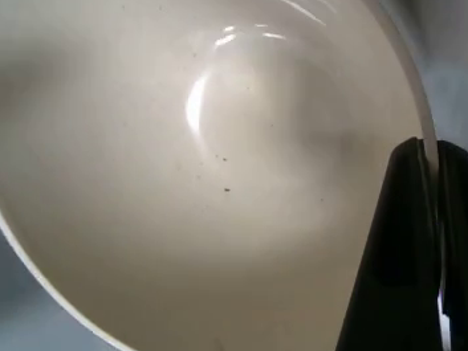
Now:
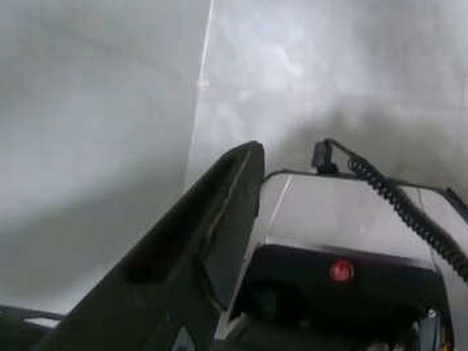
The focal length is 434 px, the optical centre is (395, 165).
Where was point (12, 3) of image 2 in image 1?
out of view
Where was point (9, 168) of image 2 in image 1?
out of view
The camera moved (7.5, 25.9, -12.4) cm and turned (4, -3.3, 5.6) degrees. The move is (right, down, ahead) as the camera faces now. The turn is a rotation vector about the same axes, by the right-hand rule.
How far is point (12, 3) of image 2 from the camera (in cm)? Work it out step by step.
Match in image 1: out of view, so can't triangulate
Estimated depth ≈ 61.2 cm
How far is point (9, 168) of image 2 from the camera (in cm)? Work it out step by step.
Match in image 1: out of view, so can't triangulate
Estimated depth ≈ 64.1 cm
